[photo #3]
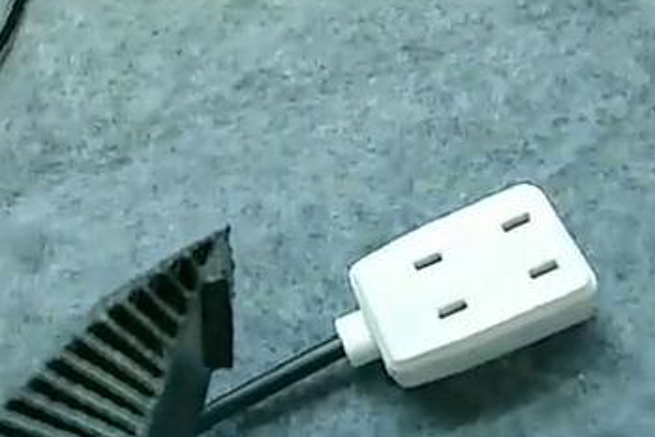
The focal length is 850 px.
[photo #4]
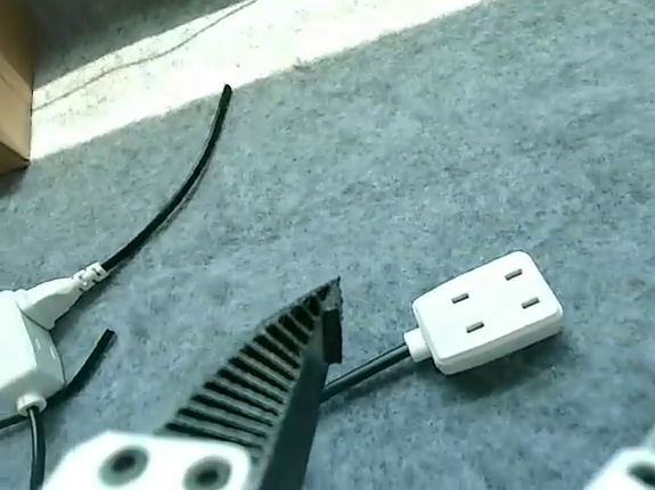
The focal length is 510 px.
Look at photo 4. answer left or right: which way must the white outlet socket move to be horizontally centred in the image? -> Left
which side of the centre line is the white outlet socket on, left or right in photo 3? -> Right
